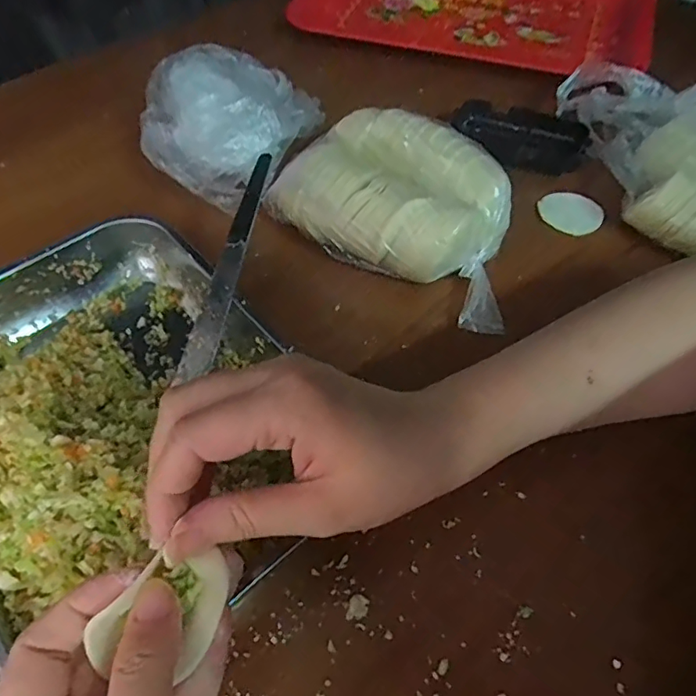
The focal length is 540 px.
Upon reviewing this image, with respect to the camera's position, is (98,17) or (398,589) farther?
(98,17)

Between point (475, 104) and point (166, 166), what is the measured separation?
0.27 m

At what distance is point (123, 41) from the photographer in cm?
89.2

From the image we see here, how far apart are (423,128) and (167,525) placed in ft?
1.04

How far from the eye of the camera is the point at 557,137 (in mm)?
462

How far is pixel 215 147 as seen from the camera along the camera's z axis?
39.2cm

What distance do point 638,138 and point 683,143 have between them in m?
0.04

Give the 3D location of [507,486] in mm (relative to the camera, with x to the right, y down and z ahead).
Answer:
(89, 77, 303)

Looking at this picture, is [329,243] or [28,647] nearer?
[28,647]

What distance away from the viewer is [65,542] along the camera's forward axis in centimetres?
23.8

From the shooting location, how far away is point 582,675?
0.25m

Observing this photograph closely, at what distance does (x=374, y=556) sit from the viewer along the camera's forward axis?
0.28 m

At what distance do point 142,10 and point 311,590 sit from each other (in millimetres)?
969

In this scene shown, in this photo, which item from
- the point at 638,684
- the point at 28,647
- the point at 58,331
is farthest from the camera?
the point at 58,331

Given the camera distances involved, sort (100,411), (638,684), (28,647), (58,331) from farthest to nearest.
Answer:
(58,331), (100,411), (638,684), (28,647)

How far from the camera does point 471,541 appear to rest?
28.5 cm

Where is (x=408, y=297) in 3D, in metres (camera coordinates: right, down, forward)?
(0.042, -0.035, 0.377)

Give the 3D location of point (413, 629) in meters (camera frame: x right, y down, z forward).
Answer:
(0.032, 0.136, 0.262)

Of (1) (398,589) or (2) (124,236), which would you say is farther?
(2) (124,236)

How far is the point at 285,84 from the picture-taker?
0.45 meters

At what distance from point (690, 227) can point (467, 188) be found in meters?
0.17

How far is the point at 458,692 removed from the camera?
248 mm

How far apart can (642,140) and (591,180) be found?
0.05m
